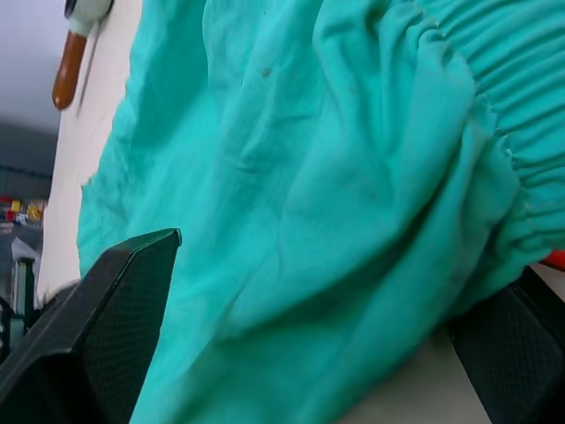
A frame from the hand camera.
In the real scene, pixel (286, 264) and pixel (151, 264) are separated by 3.1 cm, point to point.
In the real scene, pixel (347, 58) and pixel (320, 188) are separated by 2.8 cm, point to point.
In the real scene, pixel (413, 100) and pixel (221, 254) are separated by 8.5 cm, point to point.
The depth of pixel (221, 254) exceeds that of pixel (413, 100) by 6.1 cm.
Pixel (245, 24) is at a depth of 11.8 cm.
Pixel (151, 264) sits 8.0 cm from the camera.
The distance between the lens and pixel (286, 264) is 8.1 cm.
